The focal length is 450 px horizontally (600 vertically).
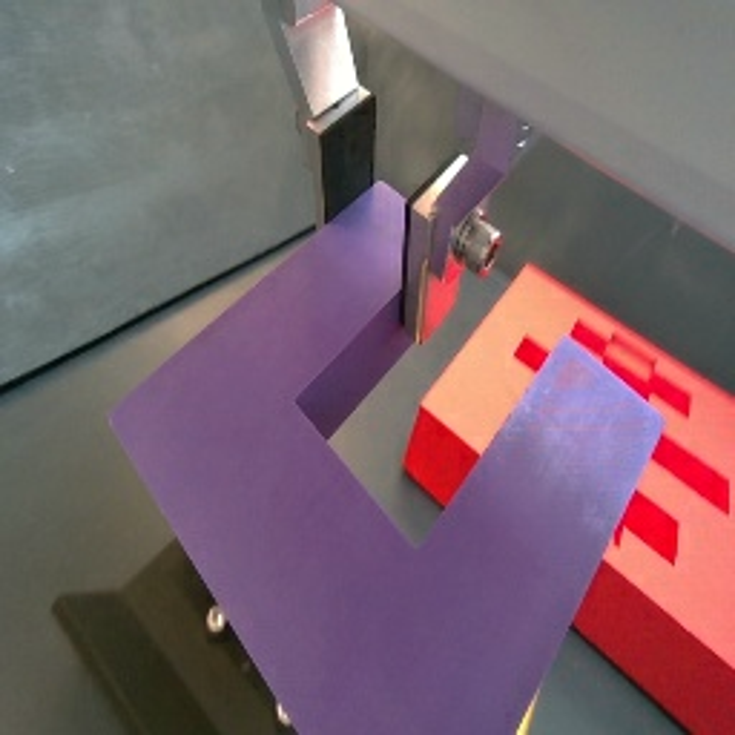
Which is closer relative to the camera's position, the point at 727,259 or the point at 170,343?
the point at 170,343

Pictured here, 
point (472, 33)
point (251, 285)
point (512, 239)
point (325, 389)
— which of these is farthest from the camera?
point (512, 239)

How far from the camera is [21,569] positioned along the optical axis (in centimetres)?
23.7

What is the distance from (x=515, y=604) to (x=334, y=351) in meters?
0.090

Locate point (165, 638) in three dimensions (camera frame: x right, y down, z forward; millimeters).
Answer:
(-99, 104, 227)

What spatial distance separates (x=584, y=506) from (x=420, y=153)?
0.489 metres

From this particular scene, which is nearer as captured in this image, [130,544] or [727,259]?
[130,544]

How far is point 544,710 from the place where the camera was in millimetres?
255

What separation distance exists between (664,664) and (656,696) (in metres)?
0.022

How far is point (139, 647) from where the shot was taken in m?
0.212

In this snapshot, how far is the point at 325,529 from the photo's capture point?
5.57 inches

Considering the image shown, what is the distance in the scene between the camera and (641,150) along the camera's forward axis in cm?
8.0

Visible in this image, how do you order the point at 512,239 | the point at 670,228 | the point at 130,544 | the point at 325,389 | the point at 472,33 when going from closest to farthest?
the point at 472,33, the point at 325,389, the point at 130,544, the point at 670,228, the point at 512,239

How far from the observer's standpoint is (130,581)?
0.240 m

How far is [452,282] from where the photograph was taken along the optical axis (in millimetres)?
192

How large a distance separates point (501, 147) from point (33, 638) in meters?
0.271

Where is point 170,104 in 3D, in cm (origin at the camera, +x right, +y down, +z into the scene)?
(-17.2, -18.0, 40.5)

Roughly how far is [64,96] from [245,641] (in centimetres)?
36.3

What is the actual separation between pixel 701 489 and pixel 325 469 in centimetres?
33.4

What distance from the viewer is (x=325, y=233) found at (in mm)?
202

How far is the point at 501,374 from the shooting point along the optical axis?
1.120 feet

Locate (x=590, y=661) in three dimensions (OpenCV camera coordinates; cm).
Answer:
(14.5, 13.9, 27.9)
